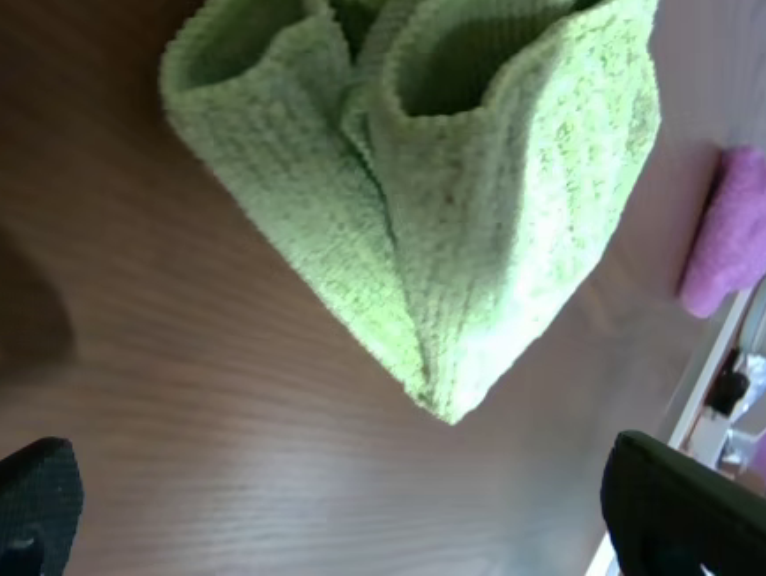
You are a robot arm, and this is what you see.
In the wrist camera image, what side-to-side and up-down translation aligns the tool tip with the cloth at <419, 128>? Report lengths in inches. Round it. Format: JSON Use signs: + is right and down.
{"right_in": 1, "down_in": -2}

would 0.5 inches of forward travel leave the gripper short of the cloth at <419, 128>
Format: JSON
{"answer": true}

